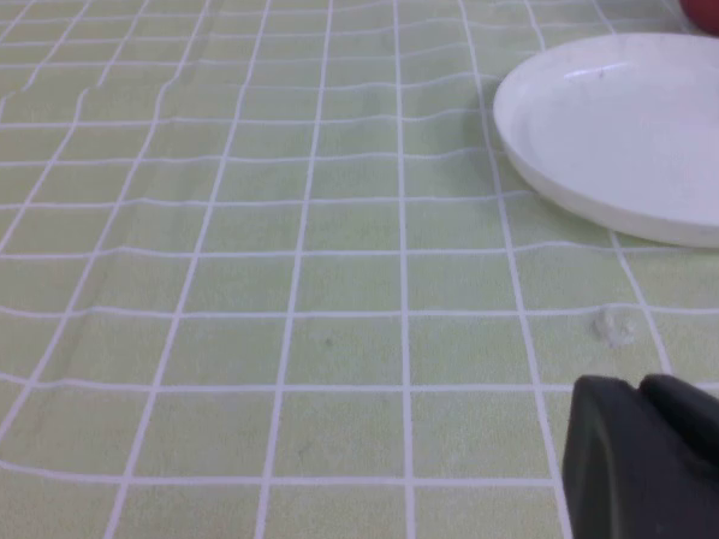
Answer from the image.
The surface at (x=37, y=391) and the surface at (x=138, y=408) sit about 43 millimetres from each other.
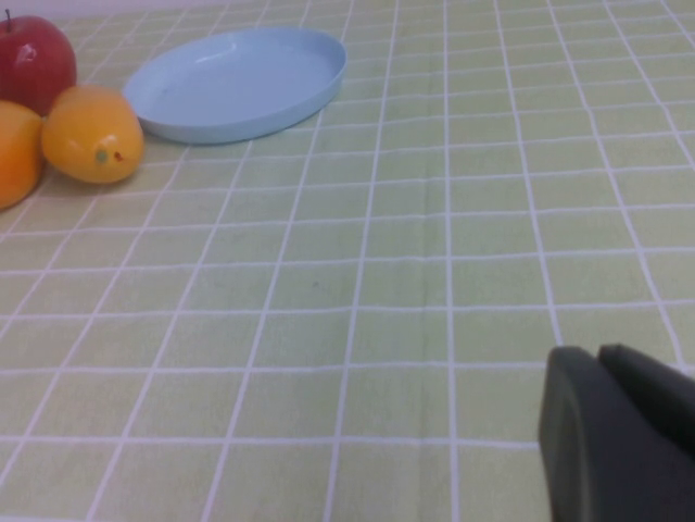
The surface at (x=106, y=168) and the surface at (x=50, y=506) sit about 233 millimetres from each other.
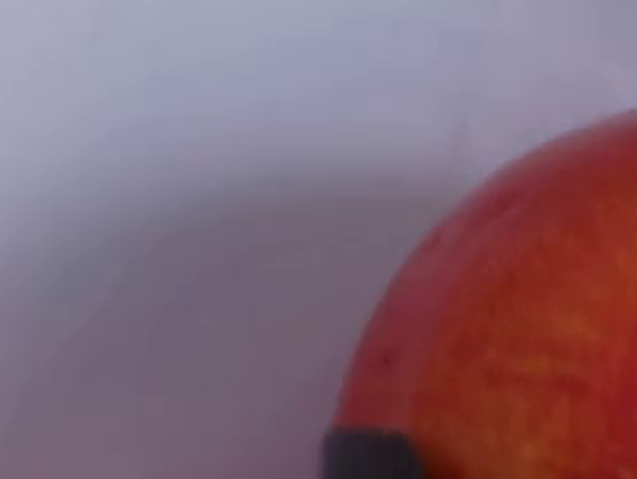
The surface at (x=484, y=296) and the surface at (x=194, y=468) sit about 89 millimetres from each other.
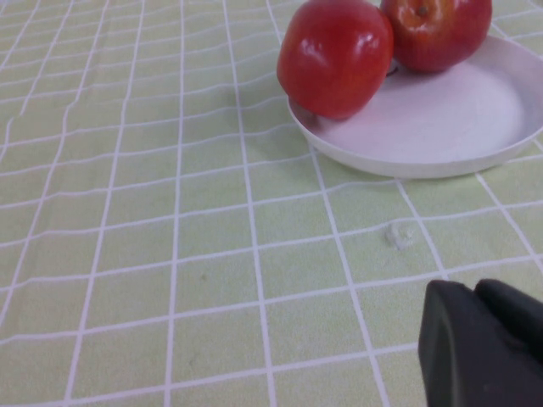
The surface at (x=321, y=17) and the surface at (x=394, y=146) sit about 99 millimetres from each other.
